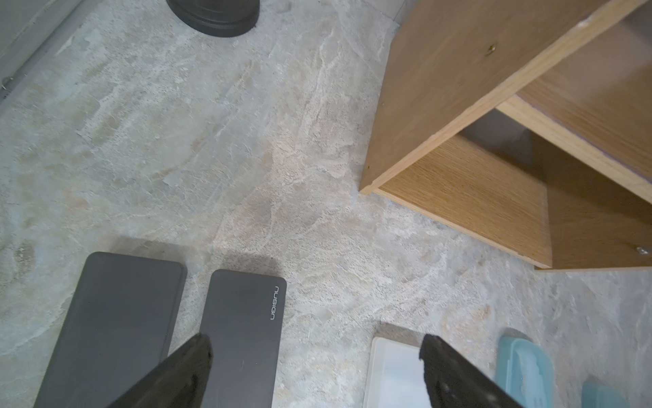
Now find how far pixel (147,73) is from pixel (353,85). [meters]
Approximately 0.247 m.

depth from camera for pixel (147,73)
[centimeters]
It's 24.1 cm away.

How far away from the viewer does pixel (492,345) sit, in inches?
It's 11.6 in away.

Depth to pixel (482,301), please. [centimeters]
I'd estimate 30.4 cm.

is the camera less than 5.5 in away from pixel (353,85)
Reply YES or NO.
NO

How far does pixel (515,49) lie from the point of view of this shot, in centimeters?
The camera is 12.8 cm from pixel (515,49).

